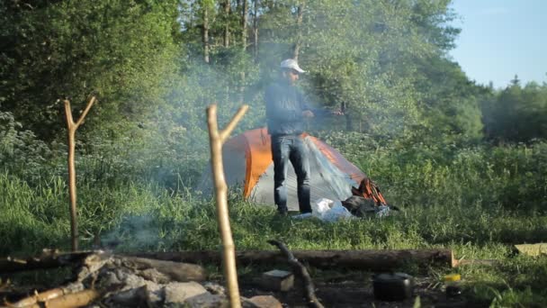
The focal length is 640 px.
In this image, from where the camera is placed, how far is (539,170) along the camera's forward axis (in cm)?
943

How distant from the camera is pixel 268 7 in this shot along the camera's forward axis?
76.6 feet

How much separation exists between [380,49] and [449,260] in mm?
20795

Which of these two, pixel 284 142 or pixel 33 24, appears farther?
pixel 33 24

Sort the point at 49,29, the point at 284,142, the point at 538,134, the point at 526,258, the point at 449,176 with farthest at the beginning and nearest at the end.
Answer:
1. the point at 538,134
2. the point at 49,29
3. the point at 449,176
4. the point at 284,142
5. the point at 526,258

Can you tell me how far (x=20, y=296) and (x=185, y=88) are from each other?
14936mm

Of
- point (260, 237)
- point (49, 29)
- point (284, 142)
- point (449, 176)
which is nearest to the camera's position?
point (260, 237)

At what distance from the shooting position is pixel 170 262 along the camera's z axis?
13.9 ft

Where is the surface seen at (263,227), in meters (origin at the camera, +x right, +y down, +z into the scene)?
(-0.10, 0.72, 6.30)

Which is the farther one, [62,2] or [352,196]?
[62,2]

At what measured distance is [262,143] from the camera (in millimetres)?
8125

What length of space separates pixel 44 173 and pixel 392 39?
19.3 m

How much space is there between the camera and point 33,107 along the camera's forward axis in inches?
582

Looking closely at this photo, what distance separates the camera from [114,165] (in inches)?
296

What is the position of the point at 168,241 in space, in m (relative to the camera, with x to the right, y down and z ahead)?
(-0.90, 0.75, 5.52)

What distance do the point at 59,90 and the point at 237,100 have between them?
714 centimetres

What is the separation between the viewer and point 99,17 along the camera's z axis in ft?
49.1

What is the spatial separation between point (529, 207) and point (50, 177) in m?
5.58

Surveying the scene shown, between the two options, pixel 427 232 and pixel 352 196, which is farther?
pixel 352 196

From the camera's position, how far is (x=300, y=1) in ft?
69.2

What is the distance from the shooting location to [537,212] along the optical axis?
23.9 ft

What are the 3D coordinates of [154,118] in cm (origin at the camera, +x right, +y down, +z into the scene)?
(-317, -95, 1711)

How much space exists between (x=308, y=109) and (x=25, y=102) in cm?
969
